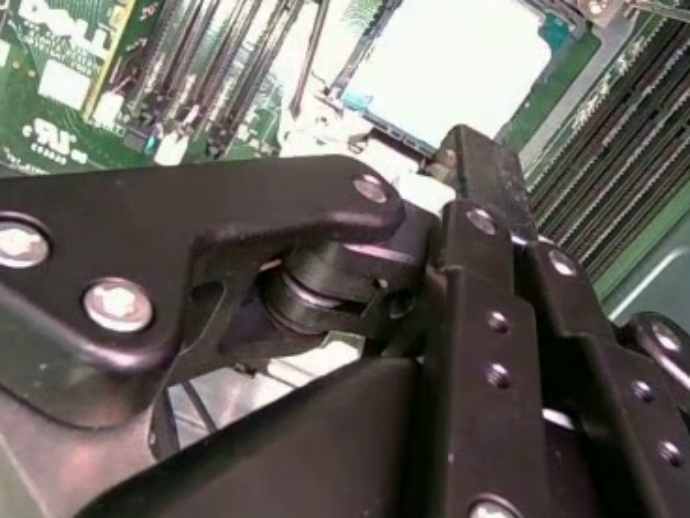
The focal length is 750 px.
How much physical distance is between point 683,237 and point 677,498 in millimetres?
172

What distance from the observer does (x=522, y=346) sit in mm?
90

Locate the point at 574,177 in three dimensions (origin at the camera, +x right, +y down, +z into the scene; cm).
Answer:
(7.2, -2.5, 22.6)

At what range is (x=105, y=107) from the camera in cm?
21.1

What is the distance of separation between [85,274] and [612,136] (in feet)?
0.59

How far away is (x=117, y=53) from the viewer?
19.0 cm

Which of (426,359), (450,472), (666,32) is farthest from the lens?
(666,32)

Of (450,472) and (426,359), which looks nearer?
(450,472)

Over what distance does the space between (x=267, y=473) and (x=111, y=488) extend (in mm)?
13

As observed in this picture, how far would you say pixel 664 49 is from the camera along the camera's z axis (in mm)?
199

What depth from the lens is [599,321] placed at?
0.367 ft

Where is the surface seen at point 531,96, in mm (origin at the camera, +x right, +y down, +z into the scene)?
(55, -48, 212)

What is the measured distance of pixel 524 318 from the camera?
9.7 cm

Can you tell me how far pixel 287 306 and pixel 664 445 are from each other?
5.4 centimetres

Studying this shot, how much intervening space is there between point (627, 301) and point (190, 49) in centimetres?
15.9

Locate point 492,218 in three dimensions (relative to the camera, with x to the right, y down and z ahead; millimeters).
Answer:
(25, -7, 124)

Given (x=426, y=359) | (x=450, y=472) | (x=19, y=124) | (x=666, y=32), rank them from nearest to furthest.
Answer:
(x=450, y=472) < (x=426, y=359) < (x=666, y=32) < (x=19, y=124)

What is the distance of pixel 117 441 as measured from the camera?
7.3cm

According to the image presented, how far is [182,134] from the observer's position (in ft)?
0.72

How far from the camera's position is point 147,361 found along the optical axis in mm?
71

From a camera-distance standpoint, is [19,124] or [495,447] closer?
[495,447]
